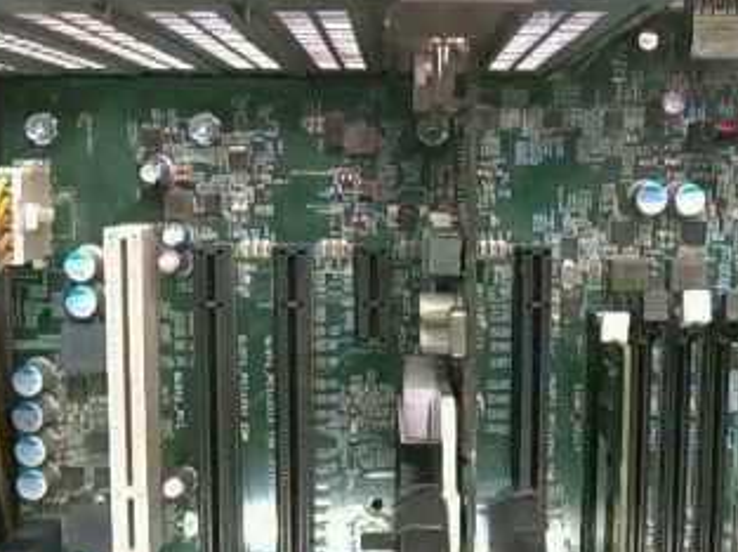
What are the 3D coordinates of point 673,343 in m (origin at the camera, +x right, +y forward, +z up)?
(0.078, 0.235, -0.017)

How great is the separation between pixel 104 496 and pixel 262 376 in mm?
53

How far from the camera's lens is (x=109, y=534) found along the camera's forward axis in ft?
0.810

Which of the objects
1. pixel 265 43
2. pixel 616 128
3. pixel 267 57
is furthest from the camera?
pixel 616 128

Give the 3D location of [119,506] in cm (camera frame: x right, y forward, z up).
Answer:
(-6.3, 23.8, -5.8)

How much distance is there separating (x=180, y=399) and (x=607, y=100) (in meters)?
0.135

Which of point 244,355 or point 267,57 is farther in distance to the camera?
point 244,355

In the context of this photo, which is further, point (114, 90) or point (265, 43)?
point (114, 90)

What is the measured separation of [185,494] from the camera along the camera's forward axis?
24.5 centimetres

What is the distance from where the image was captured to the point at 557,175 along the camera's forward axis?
23.7cm

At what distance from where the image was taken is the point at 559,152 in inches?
9.30

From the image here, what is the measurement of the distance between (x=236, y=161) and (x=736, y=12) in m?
0.128

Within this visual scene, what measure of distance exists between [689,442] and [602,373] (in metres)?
0.031

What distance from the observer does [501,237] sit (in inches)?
9.40

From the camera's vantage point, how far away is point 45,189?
23.7cm

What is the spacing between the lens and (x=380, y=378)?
24.5cm

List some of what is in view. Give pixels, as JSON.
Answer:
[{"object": "gpu", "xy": [435, 385]}]

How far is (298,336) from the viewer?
243 millimetres
